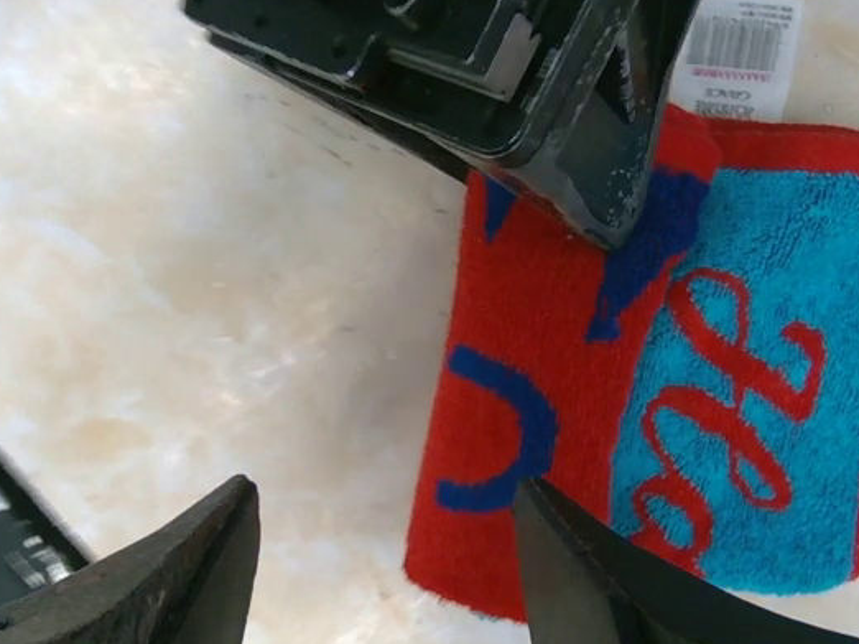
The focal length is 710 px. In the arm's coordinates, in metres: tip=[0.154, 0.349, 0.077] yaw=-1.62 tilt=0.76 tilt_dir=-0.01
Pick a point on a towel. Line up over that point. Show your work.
Towel: at (668, 378)
Spot straight below the gripper: (402, 438)
Offset right in the image ≈ 0.070 m
Offset up in the image ≈ 0.020 m
Image right, in the arm's axes = (cos(yaw), sin(yaw)) = (cos(-1.62), sin(-1.62)) = (-0.049, -0.999)
Image up, in the arm's axes = (-sin(yaw), cos(yaw)) = (0.999, -0.049)
Move = offset right · image right + offset up · image up = 0.070 · (-0.049, -0.999) + 0.020 · (0.999, -0.049) = (0.017, -0.071) m
New position = tip + move = (0.154, 0.349) + (0.017, -0.071) = (0.171, 0.278) m
Length of the move = √(0.017² + (-0.071)²) = 0.073 m
Lined up before the move (within 0.02 m)? 0.073 ≥ 0.02, so no
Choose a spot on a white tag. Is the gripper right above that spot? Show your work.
White tag: at (731, 74)
Spot straight below the gripper: (402, 438)
Offset right in the image ≈ 0.088 m
Offset up in the image ≈ 0.101 m
Image right, in the arm's axes = (cos(yaw), sin(yaw)) = (cos(-1.62), sin(-1.62)) = (-0.049, -0.999)
Image up, in the arm's axes = (-sin(yaw), cos(yaw)) = (0.999, -0.049)
Move = offset right · image right + offset up · image up = 0.088 · (-0.049, -0.999) + 0.101 · (0.999, -0.049) = (0.097, -0.093) m
New position = tip + move = (0.154, 0.349) + (0.097, -0.093) = (0.251, 0.256) m
Length of the move = √(0.097² + (-0.093)²) = 0.134 m
Lined up (within 0.02 m)? 0.134 ≥ 0.02, so no
